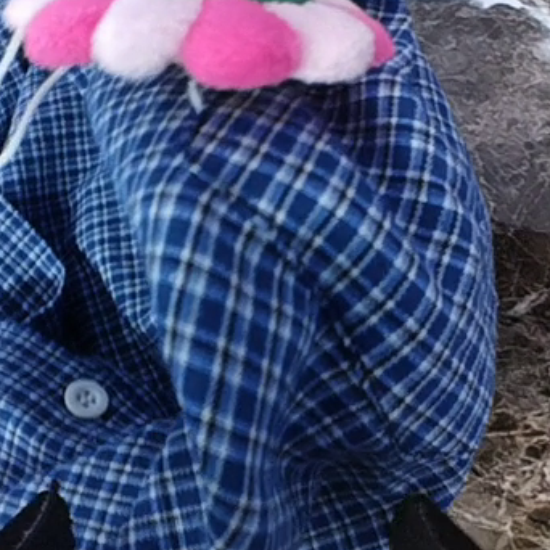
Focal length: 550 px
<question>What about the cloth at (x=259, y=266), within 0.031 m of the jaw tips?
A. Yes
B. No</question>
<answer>B</answer>
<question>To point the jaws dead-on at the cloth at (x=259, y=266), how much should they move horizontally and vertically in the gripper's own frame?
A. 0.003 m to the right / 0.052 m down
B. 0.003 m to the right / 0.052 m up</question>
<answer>B</answer>
